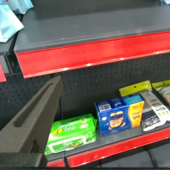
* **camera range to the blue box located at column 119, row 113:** 50.4 cm
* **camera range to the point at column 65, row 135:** 49.8 cm
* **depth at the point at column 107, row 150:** 55.5 cm
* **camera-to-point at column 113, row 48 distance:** 26.8 cm
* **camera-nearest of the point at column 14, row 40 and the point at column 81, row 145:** the point at column 14, row 40
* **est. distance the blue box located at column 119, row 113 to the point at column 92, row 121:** 9.4 cm
